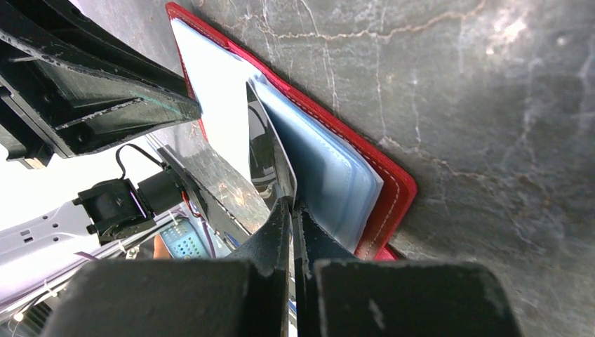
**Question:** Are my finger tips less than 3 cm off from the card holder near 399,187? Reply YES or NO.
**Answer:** NO.

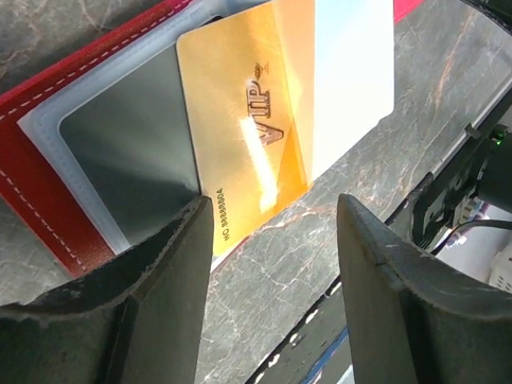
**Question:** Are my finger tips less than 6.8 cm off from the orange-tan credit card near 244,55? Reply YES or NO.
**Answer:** YES.

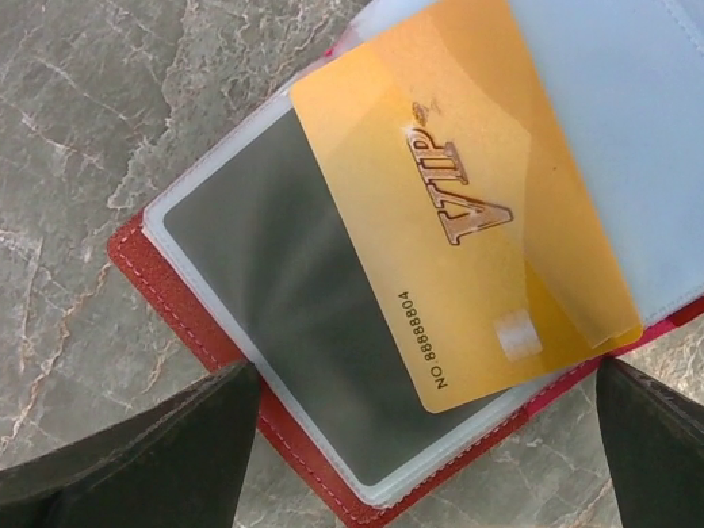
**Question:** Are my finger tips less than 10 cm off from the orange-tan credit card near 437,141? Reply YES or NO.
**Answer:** YES.

